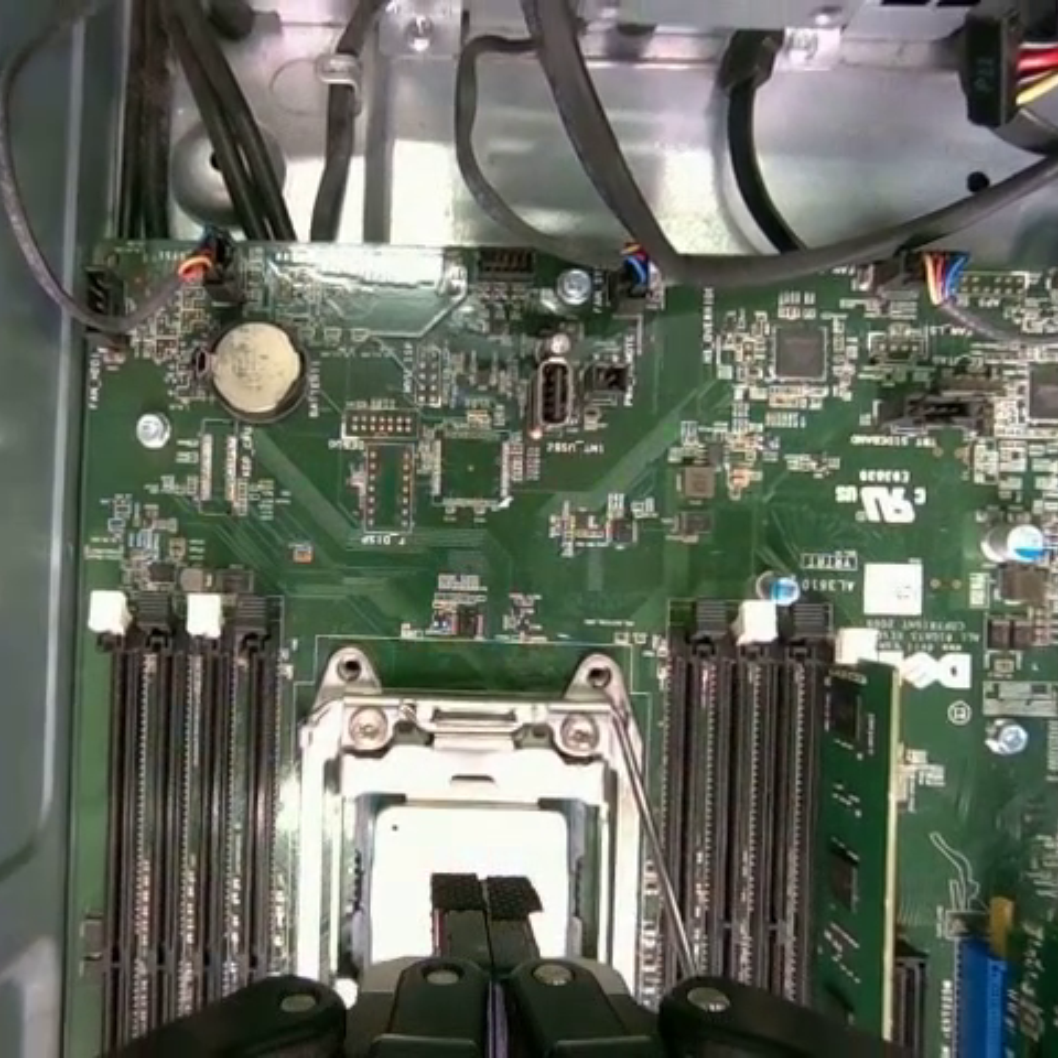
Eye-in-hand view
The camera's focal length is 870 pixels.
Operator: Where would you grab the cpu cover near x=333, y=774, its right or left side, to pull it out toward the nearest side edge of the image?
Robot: Left
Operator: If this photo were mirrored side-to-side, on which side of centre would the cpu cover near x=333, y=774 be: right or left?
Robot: Right
